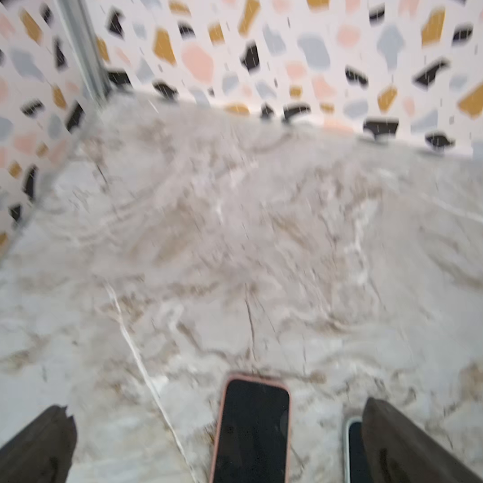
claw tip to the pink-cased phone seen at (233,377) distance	25 cm.
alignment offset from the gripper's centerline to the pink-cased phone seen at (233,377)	Right: 2 cm, down: 18 cm.
